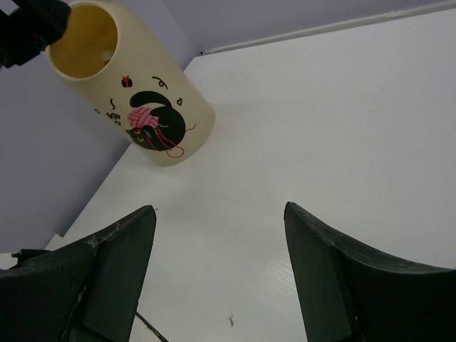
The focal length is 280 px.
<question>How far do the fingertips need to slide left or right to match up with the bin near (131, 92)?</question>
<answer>0.165 meters to the left.</answer>
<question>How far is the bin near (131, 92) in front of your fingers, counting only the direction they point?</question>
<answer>0.344 meters.</answer>
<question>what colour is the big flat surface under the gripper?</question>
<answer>White</answer>
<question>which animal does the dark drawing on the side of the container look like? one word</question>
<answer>Cat</answer>
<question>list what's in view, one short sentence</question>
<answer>A cream cylindrical container with a drawing on it, a white table surface, a dark thin object at the lower left and black gripper fingers.</answer>
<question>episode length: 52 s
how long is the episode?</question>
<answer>52 s</answer>
